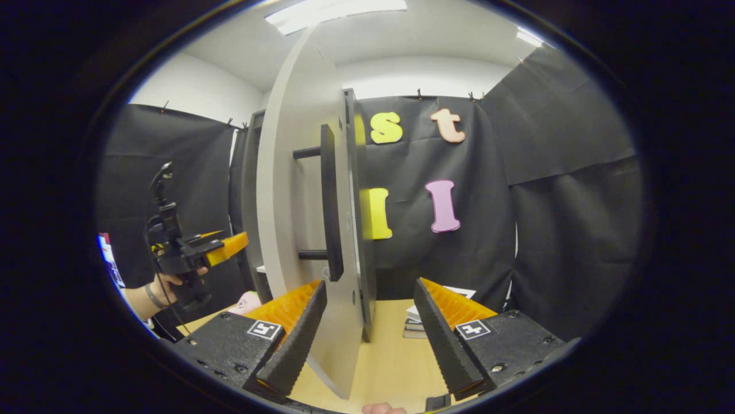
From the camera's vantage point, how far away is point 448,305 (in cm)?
9.1

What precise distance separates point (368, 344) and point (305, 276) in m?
0.597

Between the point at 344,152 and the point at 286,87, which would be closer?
the point at 286,87

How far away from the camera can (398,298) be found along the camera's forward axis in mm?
930

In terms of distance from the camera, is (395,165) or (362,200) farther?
(395,165)

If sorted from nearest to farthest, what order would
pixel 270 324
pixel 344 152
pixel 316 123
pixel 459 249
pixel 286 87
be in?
pixel 270 324 → pixel 286 87 → pixel 316 123 → pixel 344 152 → pixel 459 249

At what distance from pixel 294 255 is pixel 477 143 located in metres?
1.145

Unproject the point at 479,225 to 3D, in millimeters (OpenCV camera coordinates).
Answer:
(600, 84, 864)

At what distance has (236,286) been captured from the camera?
0.951 meters

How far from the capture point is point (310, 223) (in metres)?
0.184

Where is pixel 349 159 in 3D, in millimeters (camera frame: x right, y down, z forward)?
(-52, -155, 463)

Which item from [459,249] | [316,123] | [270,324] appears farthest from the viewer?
[459,249]

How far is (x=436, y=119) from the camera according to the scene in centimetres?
94.7

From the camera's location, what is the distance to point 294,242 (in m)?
0.142

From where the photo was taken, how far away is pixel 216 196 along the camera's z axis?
0.921m

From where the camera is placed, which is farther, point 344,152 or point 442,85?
point 442,85

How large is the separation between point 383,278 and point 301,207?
0.899 meters

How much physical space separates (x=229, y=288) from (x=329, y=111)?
1.338 metres

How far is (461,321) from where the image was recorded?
71mm

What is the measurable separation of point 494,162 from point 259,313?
1.176m

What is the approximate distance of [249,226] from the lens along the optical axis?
519mm

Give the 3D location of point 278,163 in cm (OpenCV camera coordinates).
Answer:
(-6.8, -4.1, 12.1)
